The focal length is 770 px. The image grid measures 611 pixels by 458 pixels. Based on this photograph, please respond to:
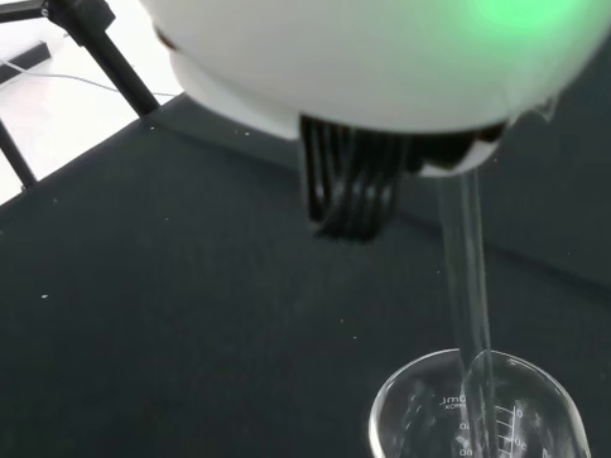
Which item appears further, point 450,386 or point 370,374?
point 370,374

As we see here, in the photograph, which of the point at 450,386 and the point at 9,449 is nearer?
the point at 450,386

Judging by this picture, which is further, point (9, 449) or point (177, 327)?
point (177, 327)

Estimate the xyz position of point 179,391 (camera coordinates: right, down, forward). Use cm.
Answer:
(-6.6, 8.5, 40.0)

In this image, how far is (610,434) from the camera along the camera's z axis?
0.351m

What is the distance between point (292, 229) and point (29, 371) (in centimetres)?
17.8

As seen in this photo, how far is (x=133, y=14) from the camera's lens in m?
2.580

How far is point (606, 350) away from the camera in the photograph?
388 millimetres

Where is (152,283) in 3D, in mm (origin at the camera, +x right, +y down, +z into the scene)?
(-94, 33, 469)

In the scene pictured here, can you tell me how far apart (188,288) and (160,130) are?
191 mm

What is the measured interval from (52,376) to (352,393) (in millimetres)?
166

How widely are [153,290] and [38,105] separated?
1.818m

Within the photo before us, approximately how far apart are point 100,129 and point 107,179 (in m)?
1.479

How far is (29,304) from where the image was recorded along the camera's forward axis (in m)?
0.469

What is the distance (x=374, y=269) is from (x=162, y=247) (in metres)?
0.139

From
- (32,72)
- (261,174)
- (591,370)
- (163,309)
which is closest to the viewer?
(591,370)

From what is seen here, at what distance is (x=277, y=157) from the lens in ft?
1.838

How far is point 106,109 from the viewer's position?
204.9 centimetres

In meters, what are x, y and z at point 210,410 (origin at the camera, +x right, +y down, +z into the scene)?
(-0.048, 0.093, 0.388)

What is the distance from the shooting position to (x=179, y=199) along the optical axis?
1.752ft

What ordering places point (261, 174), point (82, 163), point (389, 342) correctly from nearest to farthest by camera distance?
1. point (389, 342)
2. point (261, 174)
3. point (82, 163)

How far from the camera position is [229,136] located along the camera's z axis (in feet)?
1.936

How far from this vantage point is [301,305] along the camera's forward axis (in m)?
0.438
